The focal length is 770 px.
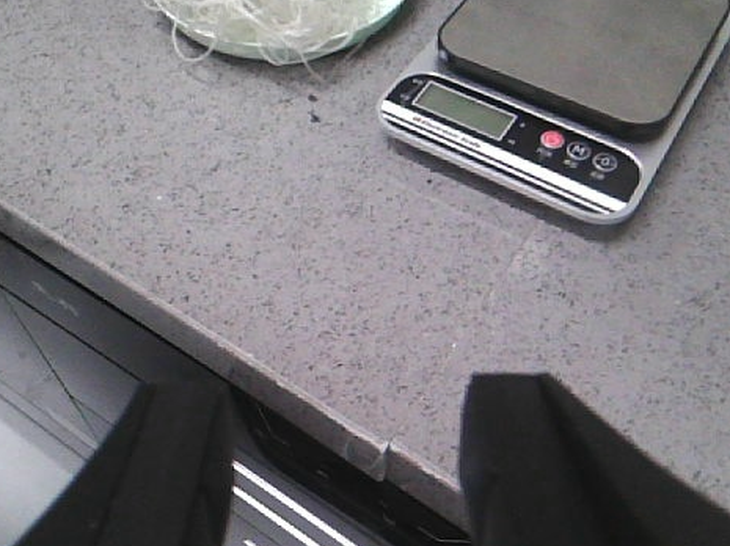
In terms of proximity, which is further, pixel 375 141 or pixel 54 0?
pixel 54 0

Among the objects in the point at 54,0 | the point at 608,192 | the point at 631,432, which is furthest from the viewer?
the point at 54,0

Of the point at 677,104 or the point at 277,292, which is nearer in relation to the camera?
the point at 277,292

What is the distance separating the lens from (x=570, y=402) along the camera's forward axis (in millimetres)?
104

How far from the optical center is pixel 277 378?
35.7 cm

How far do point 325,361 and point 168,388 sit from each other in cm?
25.6

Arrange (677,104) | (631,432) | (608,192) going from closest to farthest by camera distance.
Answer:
(631,432) < (608,192) < (677,104)

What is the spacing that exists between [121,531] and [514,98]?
0.386 metres

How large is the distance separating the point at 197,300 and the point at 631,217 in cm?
22.9

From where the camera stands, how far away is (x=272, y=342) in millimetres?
367

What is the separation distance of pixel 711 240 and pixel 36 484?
106.4cm

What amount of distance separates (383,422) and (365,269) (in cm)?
8.2

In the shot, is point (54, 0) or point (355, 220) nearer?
point (355, 220)

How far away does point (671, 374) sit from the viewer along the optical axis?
0.364 m

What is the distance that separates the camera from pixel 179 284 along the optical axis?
0.383m

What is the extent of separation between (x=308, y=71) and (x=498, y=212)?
0.154 metres

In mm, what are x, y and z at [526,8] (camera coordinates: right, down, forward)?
(96, -157, 455)

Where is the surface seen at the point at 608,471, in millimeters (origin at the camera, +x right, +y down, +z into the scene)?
(27, 22, 89)

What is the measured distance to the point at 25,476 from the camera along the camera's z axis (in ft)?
3.840

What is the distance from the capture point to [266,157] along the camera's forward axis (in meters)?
0.433

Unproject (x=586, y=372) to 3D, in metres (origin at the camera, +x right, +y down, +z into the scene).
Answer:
(0.101, 0.045, 0.363)

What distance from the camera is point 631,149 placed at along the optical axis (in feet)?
1.348

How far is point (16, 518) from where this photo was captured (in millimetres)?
1137
